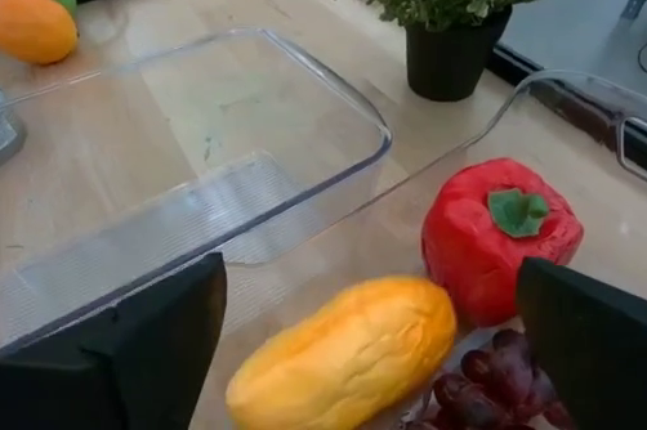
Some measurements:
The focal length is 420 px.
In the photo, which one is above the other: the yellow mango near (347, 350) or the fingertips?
The fingertips
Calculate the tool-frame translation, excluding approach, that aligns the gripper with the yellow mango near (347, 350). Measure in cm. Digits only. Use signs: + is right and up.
-0.3, -6.6
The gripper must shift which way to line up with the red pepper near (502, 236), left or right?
right
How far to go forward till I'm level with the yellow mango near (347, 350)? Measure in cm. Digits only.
4.8
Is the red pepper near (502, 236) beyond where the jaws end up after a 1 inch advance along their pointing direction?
Yes
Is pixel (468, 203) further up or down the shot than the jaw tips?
Up
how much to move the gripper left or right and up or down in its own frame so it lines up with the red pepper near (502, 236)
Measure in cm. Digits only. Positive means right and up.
6.8, -2.6
